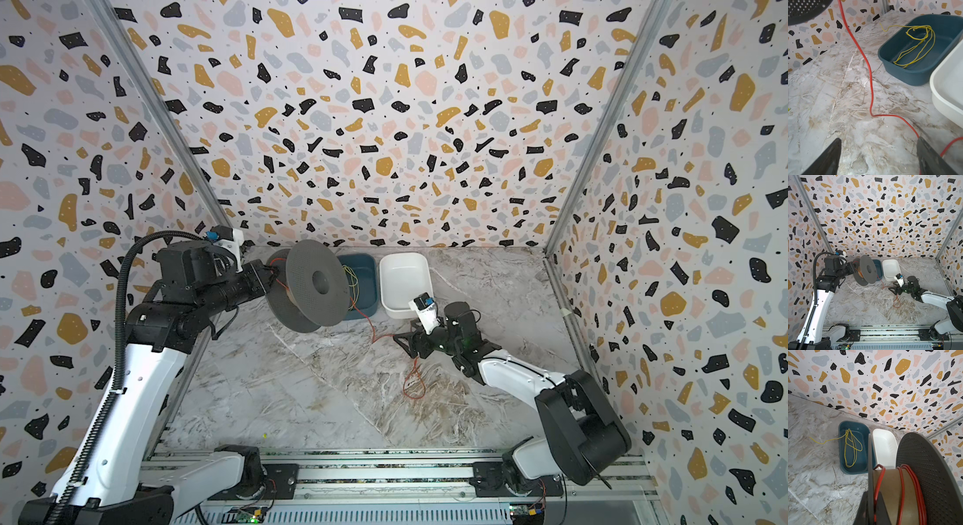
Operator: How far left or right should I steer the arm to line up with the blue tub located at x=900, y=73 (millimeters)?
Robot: 57 millimetres right
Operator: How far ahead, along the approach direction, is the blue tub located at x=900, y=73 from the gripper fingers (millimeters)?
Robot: roughly 171 millimetres
